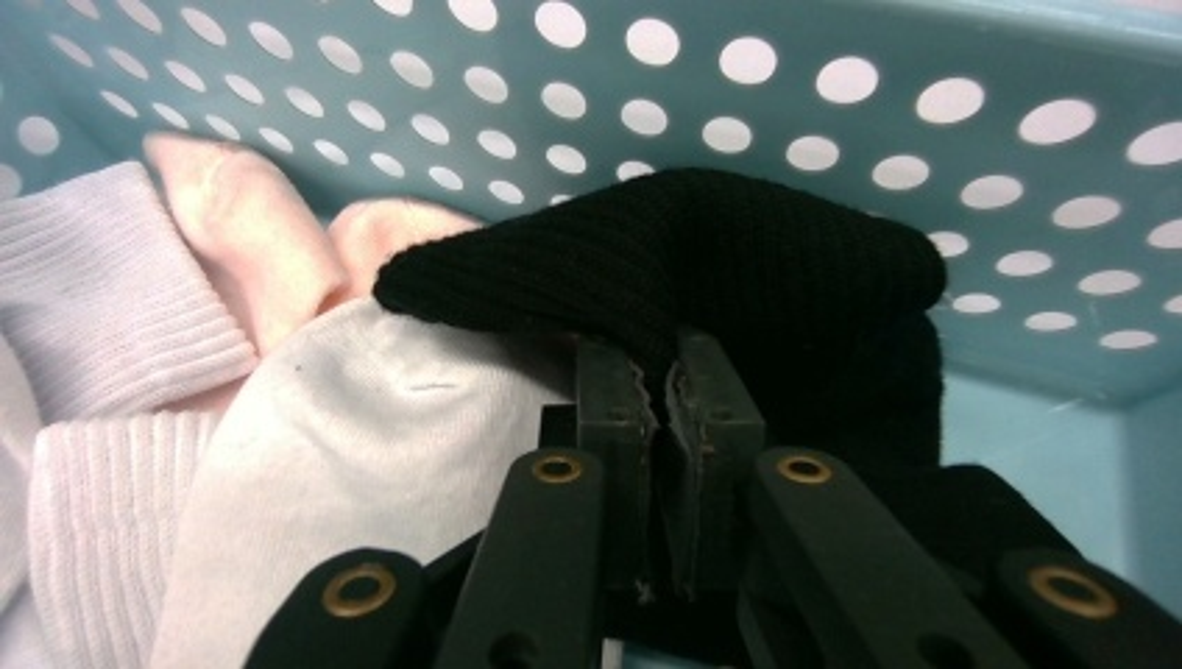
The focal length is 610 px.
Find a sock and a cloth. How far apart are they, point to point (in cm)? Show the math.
Sock: at (260, 243), depth ≈ 13.1 cm
Cloth: at (383, 416), depth ≈ 10.6 cm
Gap in the image plane ≈ 4.9 cm
Depth gap = 13.1 - 10.6 = 2.5 cm
Straight-line distance = √(gap in the image plane² + depth gap²) = √(4.9² + 2.5²) = 5.5 cm
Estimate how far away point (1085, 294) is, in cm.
11.4
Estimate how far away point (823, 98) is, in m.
0.094
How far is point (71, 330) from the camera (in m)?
0.123
